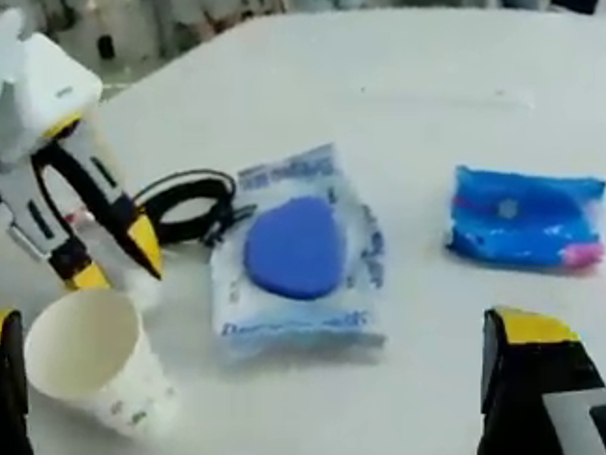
[request] The paper cup at pixel (x=98, y=362) to the spot at (x=79, y=328), how far? Reply in plain English.
[reply] roughly 0.9 in
[request] The blue packet at pixel (x=526, y=220): more than 7 in from the lens or not?
[reply] yes
[request] Measure the straight-line distance from the blue packet at pixel (x=526, y=220) to the spot at (x=440, y=403). Reply in plain English.
[reply] It comes to 6.1 in.
[request] What's the distance to the paper cup at pixel (x=98, y=362) from the camera position? Reply in plain English.
[reply] The camera is 7.6 in from the paper cup at pixel (x=98, y=362).
[request] What is the depth value of the spot at (x=440, y=403)? Reply in plain English.
[reply] Maybe 8.0 in.
[request] Please determine whether the spot at (x=79, y=328) is closer to the camera than the spot at (x=395, y=319).
[reply] yes
[request] how far away is the spot at (x=365, y=263) from the camera in this shot
Reply in plain English.
[reply] Depth: 11.2 in.
[request] Give me the difference in range between the spot at (x=201, y=57) and the spot at (x=317, y=214), the first being farther. Reply in plain English.
[reply] The spot at (x=201, y=57) is farther by 20.0 in.
